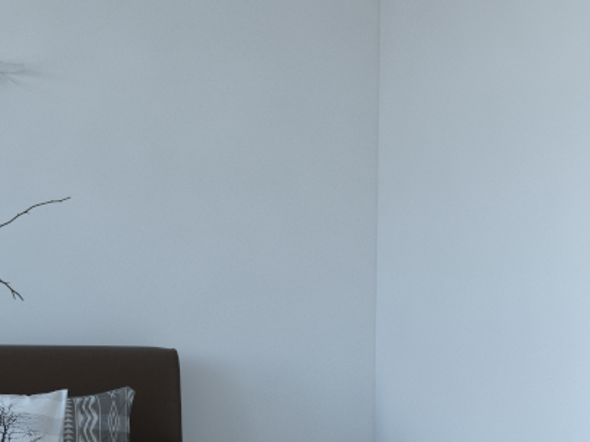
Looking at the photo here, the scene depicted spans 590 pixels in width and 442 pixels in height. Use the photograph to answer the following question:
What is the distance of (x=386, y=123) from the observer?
4527 millimetres

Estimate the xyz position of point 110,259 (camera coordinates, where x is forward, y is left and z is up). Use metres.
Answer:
(4.23, 0.62, -0.13)

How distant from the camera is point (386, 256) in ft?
14.7

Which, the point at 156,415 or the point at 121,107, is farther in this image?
the point at 121,107

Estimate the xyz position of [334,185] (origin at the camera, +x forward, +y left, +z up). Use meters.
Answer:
(4.52, -0.14, 0.13)

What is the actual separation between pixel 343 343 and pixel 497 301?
89 centimetres

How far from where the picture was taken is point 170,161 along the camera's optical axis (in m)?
4.33

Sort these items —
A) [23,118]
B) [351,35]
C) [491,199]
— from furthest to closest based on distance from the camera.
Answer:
[351,35]
[23,118]
[491,199]

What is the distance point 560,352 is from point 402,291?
3.30ft

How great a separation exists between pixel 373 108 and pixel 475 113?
2.43 feet

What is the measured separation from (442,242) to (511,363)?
1.86ft

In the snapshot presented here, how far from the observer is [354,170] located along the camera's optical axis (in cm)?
455

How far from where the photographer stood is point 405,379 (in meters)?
4.30

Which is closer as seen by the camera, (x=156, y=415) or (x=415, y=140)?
(x=156, y=415)

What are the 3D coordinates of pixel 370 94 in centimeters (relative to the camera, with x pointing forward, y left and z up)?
(459, -26, 45)

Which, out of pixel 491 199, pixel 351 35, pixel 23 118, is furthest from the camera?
pixel 351 35

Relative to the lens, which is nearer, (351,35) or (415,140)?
(415,140)

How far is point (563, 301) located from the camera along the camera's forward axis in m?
3.40

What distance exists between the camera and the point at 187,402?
4296mm

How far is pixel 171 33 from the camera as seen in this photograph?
4356 mm

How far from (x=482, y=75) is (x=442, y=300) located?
71 centimetres

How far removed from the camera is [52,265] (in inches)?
164

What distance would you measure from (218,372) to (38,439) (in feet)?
3.01
